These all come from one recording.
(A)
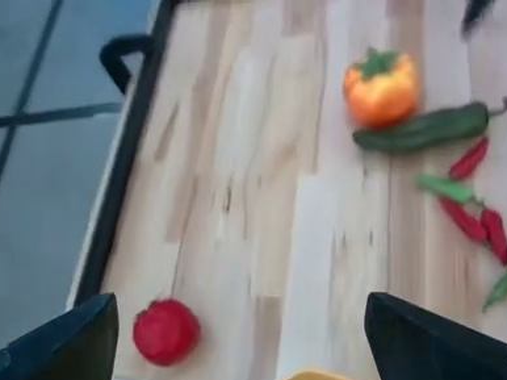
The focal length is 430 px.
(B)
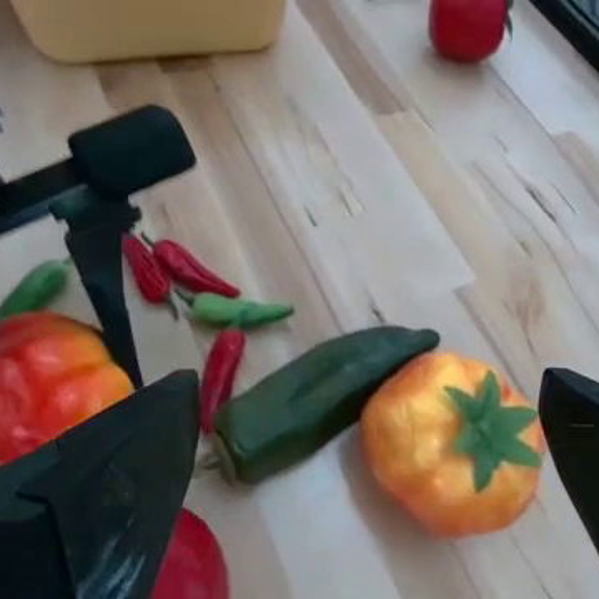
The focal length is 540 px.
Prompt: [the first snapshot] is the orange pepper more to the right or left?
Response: right

